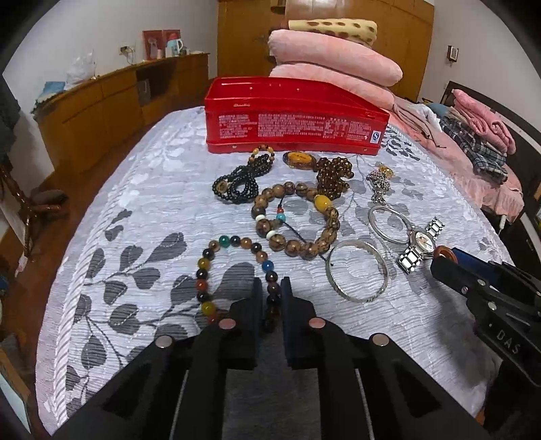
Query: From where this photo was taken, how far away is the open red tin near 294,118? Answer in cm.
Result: 21.2 centimeters
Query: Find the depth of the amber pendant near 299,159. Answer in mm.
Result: 221 millimeters
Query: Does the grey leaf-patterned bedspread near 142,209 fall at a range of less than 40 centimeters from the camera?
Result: Yes
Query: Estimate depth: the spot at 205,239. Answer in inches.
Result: 5.8 inches
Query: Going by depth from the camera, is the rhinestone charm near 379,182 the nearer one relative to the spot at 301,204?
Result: No
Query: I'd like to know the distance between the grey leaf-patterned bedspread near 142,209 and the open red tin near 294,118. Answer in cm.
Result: 18.7 centimeters
